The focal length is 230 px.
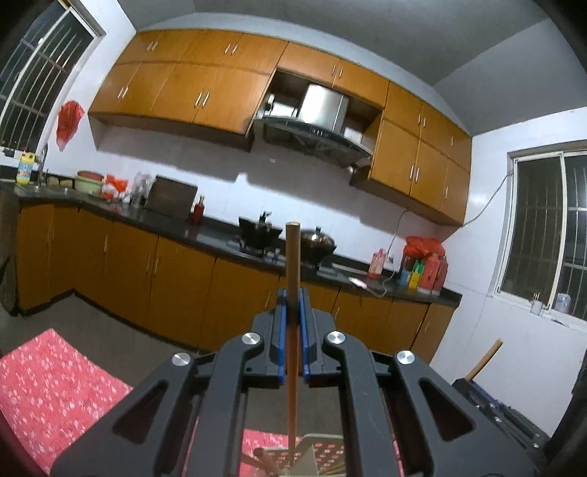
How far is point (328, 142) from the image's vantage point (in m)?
1.394

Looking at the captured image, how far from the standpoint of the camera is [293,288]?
0.105 meters

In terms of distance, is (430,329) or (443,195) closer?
(430,329)

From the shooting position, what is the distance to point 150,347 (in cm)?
110.5

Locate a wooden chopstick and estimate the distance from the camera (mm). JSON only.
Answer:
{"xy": [292, 272], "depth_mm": 102}

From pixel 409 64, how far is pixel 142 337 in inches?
122.56

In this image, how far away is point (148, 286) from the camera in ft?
3.820

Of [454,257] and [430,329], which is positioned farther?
[454,257]

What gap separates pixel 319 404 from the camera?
1098 mm

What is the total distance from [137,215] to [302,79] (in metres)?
1.555

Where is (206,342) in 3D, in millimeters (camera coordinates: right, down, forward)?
(-546, 650, 1250)

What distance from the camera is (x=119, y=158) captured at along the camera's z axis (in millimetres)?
1553

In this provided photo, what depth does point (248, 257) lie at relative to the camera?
1.241m

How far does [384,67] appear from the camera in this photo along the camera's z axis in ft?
4.895

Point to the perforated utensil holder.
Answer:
(312, 455)

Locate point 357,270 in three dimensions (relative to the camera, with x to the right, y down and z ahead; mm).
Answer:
(568, 273, 1897)

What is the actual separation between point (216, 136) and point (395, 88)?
5.051ft

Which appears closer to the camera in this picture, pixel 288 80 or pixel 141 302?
pixel 141 302

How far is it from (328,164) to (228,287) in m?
1.274

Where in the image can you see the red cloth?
(48, 382)
